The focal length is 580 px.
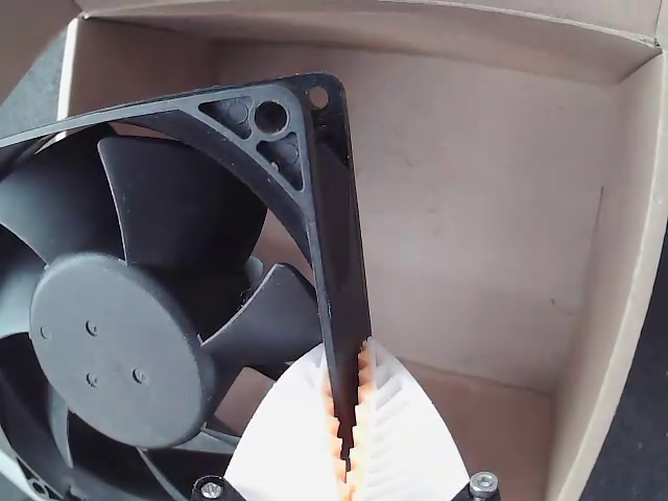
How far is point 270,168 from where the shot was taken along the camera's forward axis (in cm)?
11.1

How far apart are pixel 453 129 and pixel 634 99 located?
0.08 meters

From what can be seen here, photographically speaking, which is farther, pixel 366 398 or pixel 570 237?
pixel 570 237

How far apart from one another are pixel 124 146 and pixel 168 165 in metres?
0.01

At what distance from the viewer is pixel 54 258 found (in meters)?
0.13

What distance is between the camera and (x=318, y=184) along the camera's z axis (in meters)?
0.11

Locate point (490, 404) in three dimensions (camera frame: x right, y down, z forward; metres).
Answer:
(0.058, 0.056, 0.214)

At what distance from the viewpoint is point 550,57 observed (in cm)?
15.6

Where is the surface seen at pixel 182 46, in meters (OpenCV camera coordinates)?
(-0.062, -0.084, 0.201)

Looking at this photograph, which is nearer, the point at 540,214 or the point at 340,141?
the point at 340,141

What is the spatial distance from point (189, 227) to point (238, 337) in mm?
29

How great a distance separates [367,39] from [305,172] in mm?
97

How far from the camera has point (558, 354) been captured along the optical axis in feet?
0.68

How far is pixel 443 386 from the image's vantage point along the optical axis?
22.3cm

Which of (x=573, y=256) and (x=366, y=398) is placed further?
(x=573, y=256)

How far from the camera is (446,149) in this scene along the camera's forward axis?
20.7 cm

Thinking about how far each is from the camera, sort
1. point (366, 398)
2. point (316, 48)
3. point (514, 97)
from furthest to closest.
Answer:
point (316, 48)
point (514, 97)
point (366, 398)

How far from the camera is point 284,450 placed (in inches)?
4.31

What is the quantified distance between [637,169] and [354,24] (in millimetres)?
91

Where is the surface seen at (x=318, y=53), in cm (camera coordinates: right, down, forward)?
(-0.9, -8.3, 21.6)

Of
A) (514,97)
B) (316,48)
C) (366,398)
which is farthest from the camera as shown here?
(316,48)

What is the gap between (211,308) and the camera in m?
0.14

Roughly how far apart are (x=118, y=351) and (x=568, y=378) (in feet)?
0.49
